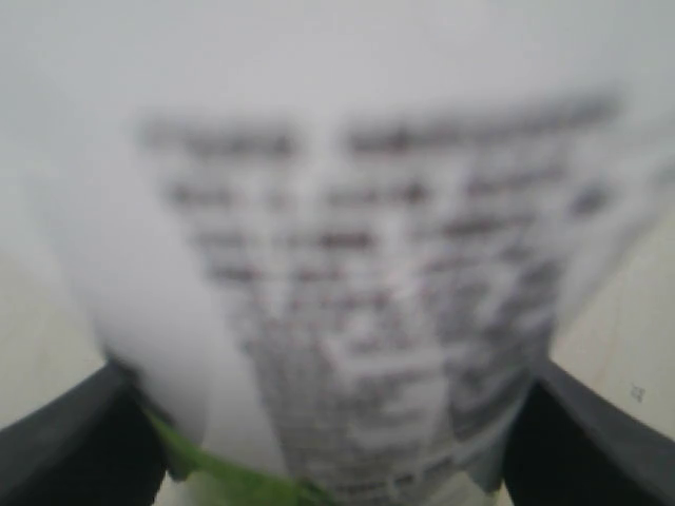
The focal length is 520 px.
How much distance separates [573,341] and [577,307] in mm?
13

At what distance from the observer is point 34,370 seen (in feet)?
0.505

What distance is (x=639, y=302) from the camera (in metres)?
0.161

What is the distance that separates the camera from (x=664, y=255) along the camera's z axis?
6.79 inches

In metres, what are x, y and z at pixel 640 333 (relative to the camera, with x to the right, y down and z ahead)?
(0.090, 0.031, 0.154)

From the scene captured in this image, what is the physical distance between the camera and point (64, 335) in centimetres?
16.1

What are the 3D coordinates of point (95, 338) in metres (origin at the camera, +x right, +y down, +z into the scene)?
(-0.074, 0.034, 0.160)

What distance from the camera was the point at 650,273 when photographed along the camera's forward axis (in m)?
0.168

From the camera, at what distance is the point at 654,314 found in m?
0.158

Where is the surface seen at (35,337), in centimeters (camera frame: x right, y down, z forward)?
(-9.2, 3.3, 16.1)

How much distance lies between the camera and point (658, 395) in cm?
14.1

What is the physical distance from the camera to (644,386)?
0.470 feet

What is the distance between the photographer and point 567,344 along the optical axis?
0.152 m

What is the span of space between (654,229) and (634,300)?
0.034 metres

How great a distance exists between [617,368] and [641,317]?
2.1 cm
